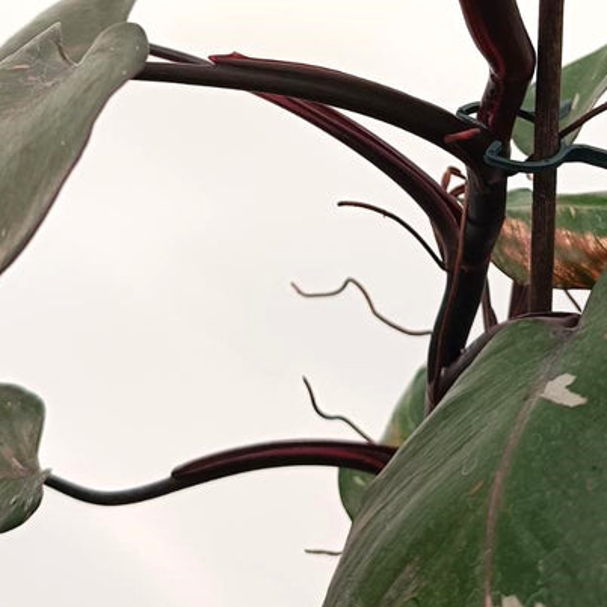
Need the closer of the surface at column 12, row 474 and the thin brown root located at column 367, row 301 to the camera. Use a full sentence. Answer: For the surface at column 12, row 474 versus the thin brown root located at column 367, row 301, closer to the camera is the surface at column 12, row 474.
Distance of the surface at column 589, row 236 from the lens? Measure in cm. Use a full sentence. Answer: Measured from the camera, the surface at column 589, row 236 is 88.4 centimeters away.
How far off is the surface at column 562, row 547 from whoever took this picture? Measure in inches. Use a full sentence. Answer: Looking through the camera, the surface at column 562, row 547 is about 24.6 inches away.
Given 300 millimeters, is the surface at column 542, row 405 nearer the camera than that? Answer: no
